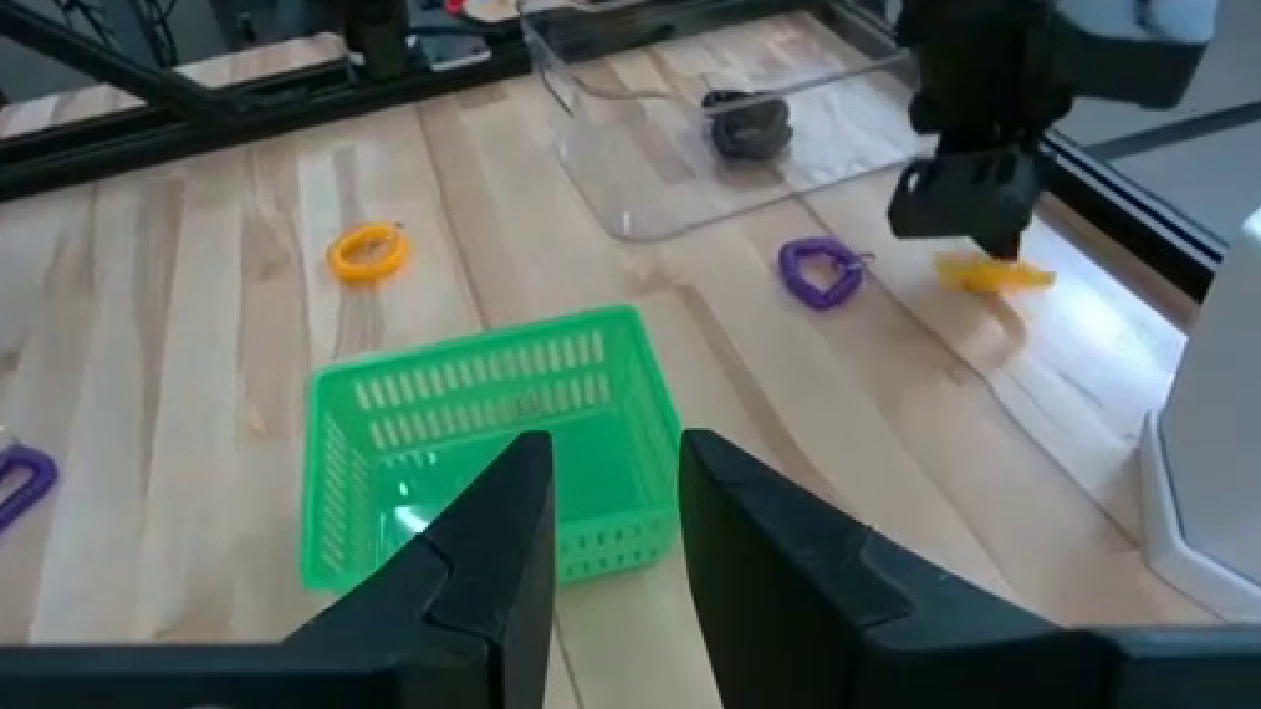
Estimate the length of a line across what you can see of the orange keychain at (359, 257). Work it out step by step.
True span ≈ 5.0 cm
Edges: (334, 270), (405, 235)
Span in the image = √((405 - 334)² + (270 - 235)²) = 79 px
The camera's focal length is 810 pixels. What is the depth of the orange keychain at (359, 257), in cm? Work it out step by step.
Depth = focal length × true span / span in the image = 810 × 5.0 / 79 = 51.3 cm
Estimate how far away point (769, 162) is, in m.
0.542
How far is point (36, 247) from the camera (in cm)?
57.6
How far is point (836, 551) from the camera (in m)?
0.072
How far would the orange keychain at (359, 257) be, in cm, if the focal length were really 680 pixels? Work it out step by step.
Depth = focal length × true span / span in the image = 680 × 5.0 / 79 = 43.0 cm
